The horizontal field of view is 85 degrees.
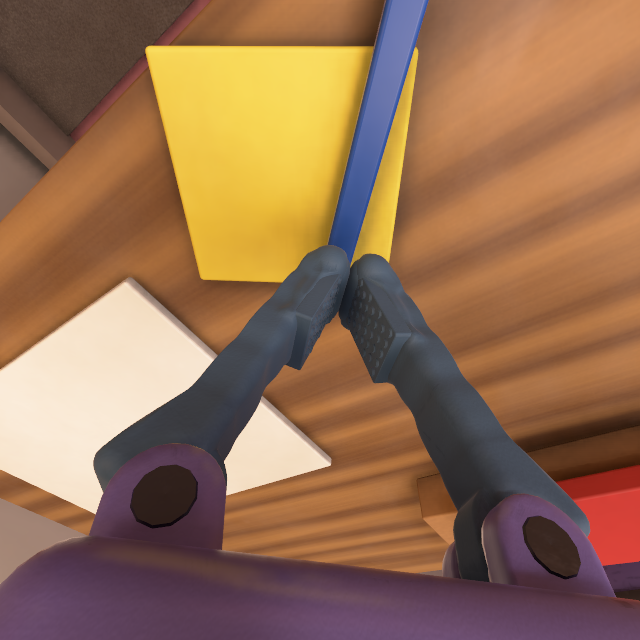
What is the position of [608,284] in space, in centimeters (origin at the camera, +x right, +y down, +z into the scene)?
(15.5, -1.9, 18.8)

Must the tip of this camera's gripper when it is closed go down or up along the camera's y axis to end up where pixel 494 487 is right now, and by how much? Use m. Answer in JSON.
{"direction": "down", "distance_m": 0.049}

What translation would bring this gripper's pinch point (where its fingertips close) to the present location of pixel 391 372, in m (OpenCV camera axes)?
(0.013, 0.031, -0.027)

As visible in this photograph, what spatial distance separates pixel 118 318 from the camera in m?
0.21

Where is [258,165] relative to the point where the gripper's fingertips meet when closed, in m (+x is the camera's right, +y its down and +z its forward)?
(-0.036, -0.051, 0.015)

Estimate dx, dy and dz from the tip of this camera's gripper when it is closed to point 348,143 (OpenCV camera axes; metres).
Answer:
(0.002, -0.057, 0.008)

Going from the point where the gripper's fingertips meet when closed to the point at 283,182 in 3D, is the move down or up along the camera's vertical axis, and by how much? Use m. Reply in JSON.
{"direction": "up", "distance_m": 0.045}

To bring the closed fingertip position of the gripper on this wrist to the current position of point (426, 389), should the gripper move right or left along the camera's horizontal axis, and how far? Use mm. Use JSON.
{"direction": "right", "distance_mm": 19}

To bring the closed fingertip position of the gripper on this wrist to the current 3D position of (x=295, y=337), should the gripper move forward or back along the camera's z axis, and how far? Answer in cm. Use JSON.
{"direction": "back", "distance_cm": 3.4}

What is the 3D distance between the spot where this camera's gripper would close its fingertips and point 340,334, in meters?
0.09

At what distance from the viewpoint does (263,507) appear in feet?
1.25

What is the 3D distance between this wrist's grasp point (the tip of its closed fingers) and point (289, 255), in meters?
0.05

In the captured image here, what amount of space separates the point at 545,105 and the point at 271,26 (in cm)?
11.2

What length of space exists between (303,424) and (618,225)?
0.768ft

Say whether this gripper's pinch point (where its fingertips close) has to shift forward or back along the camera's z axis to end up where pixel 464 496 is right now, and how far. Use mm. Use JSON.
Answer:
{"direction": "back", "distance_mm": 57}

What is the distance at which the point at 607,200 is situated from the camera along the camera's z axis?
0.529 ft

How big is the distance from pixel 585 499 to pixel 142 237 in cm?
31.8

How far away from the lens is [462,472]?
7.9 centimetres

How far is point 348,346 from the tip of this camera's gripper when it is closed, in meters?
0.10

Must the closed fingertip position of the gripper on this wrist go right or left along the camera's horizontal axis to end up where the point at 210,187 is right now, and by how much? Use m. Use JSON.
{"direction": "left", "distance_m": 0.058}
